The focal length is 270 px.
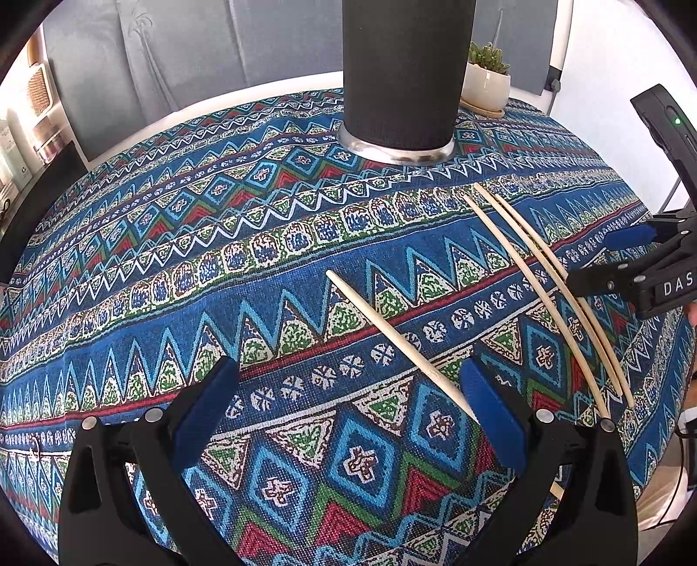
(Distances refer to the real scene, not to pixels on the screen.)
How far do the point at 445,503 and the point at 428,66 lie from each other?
25.6 centimetres

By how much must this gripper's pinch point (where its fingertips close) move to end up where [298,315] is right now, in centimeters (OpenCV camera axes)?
(-2.4, -1.9, 0.1)

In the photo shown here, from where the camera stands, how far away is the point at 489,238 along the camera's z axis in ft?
0.525

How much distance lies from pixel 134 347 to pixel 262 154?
0.629 ft

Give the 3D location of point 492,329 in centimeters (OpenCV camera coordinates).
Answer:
(7.5, 2.4, 12.4)

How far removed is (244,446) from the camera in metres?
0.095

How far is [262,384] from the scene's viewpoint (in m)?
0.112

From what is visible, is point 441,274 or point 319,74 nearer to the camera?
point 441,274

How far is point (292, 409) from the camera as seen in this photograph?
106 millimetres

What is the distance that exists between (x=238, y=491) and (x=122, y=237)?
21.3 centimetres

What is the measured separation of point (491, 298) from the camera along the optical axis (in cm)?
13.5

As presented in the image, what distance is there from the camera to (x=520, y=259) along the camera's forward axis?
150mm

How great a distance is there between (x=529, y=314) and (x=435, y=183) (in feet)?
0.391

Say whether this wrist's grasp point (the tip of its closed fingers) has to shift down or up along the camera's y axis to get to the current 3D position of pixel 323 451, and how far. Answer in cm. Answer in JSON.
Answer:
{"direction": "down", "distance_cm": 3.5}

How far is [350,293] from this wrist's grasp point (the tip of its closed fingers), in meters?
0.030

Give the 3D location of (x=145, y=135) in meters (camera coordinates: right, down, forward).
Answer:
(-0.395, -0.290, 0.353)

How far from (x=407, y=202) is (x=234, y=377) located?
15.1 cm

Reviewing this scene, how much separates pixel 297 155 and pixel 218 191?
2.91 inches

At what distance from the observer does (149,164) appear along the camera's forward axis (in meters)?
0.241

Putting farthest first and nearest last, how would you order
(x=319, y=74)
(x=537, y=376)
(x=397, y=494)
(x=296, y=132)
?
(x=319, y=74)
(x=296, y=132)
(x=537, y=376)
(x=397, y=494)

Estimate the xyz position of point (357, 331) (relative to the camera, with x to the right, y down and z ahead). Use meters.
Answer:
(0.005, 0.023, 0.126)

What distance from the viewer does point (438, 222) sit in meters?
0.166

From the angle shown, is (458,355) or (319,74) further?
(319,74)

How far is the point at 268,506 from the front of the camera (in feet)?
0.261

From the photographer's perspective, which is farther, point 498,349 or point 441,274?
point 441,274

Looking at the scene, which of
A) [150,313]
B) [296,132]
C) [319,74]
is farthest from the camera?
[319,74]

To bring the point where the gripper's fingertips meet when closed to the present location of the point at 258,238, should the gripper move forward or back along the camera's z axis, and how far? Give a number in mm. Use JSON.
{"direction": "forward", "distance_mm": 30}
